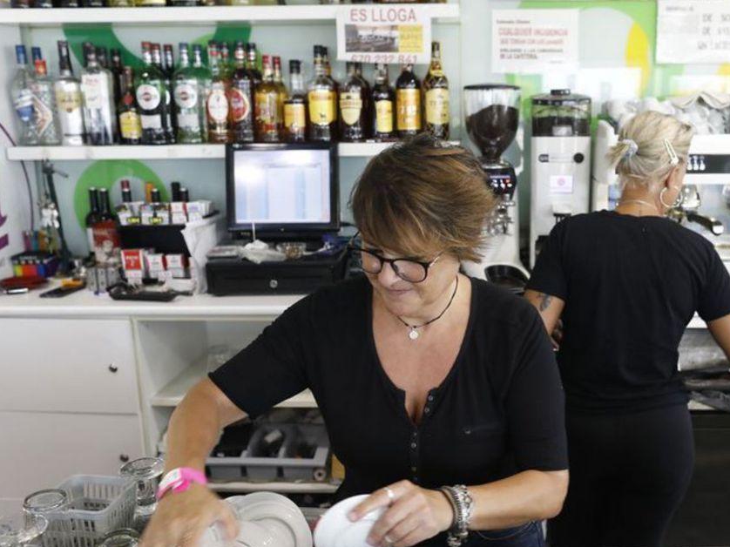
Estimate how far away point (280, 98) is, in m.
3.043
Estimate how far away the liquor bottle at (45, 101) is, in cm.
305.5
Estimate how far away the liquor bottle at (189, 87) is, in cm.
301.4
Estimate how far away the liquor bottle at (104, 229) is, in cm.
308.6
